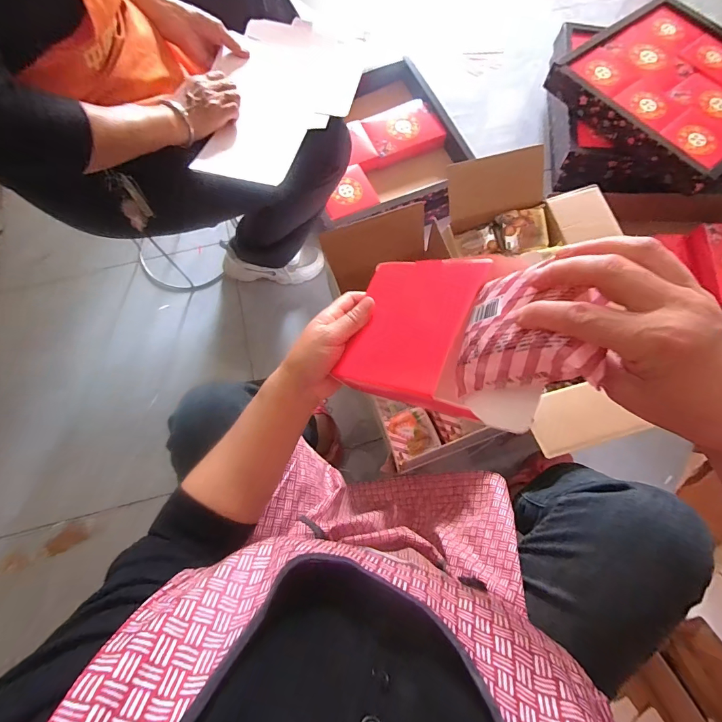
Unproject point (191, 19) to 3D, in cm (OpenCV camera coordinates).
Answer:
(-26.6, -53.6, 59.1)

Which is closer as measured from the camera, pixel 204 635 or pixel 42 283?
pixel 204 635

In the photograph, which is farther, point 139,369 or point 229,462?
point 139,369

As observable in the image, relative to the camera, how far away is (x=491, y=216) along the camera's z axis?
79.5cm

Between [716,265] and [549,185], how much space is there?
1.494ft

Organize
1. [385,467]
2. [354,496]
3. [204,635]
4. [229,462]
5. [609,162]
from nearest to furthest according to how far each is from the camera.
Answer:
[204,635], [229,462], [385,467], [354,496], [609,162]

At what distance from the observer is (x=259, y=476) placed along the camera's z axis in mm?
359

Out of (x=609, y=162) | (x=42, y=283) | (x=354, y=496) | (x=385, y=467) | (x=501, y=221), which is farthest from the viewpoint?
(x=42, y=283)

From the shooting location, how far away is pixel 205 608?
0.220m

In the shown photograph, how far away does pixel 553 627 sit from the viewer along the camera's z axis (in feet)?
1.268

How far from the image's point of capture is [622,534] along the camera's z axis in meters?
0.391

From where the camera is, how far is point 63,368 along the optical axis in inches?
36.85

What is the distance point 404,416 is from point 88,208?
623 mm

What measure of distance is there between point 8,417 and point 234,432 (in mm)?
883

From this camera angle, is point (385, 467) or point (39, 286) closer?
point (385, 467)

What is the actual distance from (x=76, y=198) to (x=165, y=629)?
24.63 inches

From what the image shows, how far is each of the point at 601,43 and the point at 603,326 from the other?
1141 millimetres

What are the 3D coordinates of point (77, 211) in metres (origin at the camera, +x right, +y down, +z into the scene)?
(-0.444, -0.235, 0.591)

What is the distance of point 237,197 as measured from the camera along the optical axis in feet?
2.272

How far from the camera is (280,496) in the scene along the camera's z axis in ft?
1.488

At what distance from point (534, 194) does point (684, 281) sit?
0.680 metres

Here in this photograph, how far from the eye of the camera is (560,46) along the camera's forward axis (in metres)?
1.018

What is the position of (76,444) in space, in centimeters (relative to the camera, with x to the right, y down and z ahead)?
(-64.6, 19.0, 85.7)
